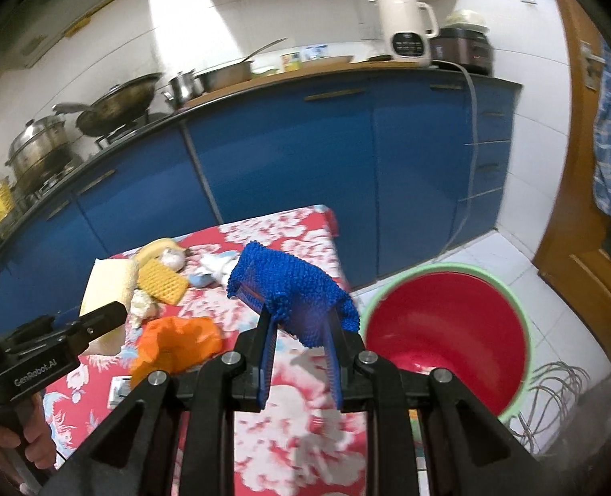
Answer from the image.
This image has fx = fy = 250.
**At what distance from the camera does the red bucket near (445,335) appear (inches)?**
14.7 inches.

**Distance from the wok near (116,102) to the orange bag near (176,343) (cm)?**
70.8 centimeters.

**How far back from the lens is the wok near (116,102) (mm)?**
465 millimeters.

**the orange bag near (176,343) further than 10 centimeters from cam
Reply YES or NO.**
YES.

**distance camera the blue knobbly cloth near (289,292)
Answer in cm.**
10.6 centimeters.

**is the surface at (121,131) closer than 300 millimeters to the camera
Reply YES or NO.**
NO.

